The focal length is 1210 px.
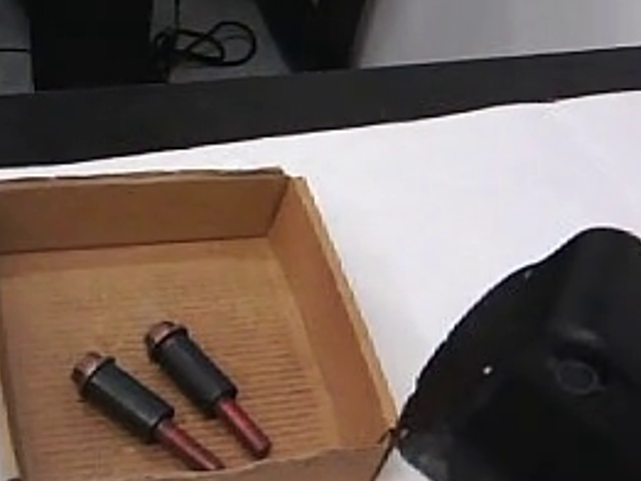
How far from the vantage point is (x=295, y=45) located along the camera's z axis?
1.884 metres

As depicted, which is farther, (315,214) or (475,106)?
(475,106)

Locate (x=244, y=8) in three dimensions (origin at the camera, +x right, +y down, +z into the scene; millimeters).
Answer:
(-124, -377, 1973)

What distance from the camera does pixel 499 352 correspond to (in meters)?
0.273

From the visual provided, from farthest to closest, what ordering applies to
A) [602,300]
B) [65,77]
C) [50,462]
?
[65,77] → [50,462] → [602,300]

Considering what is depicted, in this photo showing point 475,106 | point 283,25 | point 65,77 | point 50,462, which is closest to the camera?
point 50,462

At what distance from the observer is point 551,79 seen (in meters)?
0.733

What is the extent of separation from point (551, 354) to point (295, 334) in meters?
0.288

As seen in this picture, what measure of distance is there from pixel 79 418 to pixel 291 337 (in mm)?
104

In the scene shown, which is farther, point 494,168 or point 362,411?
point 494,168

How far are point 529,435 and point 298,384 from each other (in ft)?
0.856

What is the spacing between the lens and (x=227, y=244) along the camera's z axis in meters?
0.576

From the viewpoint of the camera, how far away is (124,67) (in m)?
1.399

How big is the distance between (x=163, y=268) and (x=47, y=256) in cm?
5.2

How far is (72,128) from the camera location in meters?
0.618

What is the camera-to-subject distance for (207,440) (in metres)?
0.494

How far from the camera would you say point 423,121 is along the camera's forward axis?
0.678m

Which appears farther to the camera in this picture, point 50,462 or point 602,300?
point 50,462

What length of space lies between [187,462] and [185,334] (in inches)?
2.40

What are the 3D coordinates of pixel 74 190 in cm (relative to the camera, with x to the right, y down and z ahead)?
(-10.8, -2.2, 53.2)

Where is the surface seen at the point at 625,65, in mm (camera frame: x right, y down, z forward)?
(189, -109, 760)

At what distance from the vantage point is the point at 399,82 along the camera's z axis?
701mm

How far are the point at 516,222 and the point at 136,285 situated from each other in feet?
0.680
